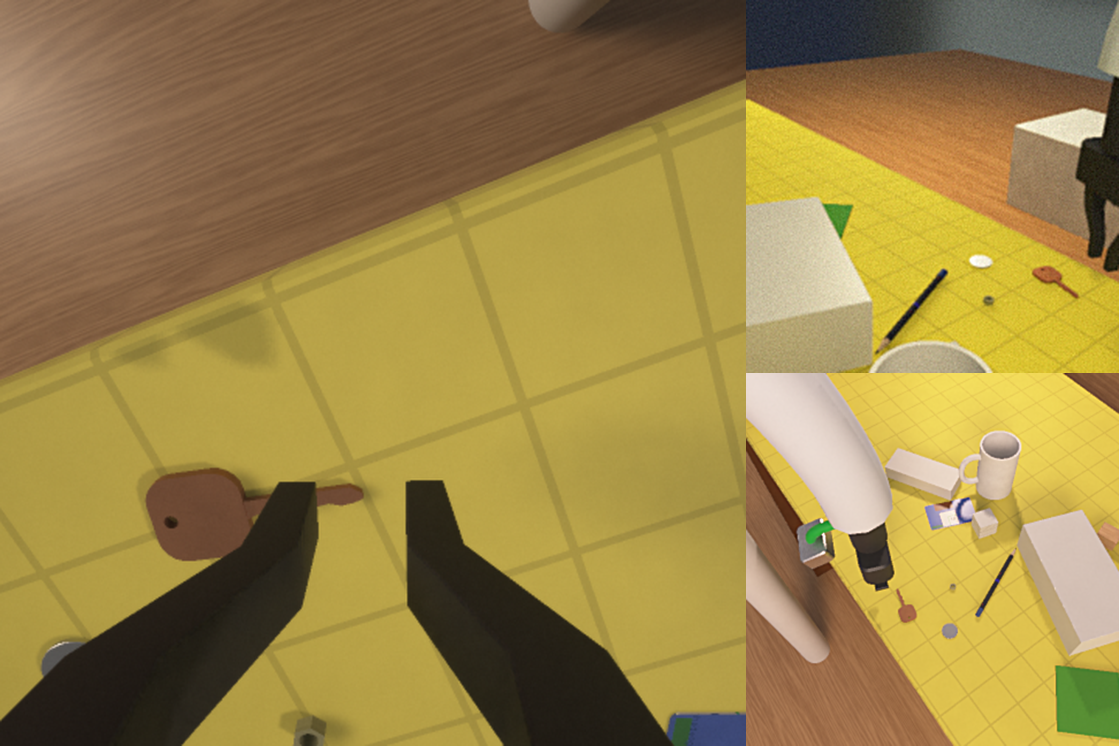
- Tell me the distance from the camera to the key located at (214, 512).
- roughly 16.6 cm
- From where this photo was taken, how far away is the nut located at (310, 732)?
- roughly 18.9 cm
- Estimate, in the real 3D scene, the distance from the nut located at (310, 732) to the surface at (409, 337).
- roughly 13.3 cm
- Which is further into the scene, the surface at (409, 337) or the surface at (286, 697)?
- the surface at (286, 697)
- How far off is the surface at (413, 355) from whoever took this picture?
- roughly 15.1 cm
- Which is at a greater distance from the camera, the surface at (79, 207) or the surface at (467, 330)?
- the surface at (79, 207)
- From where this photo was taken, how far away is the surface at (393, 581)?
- roughly 17.4 cm
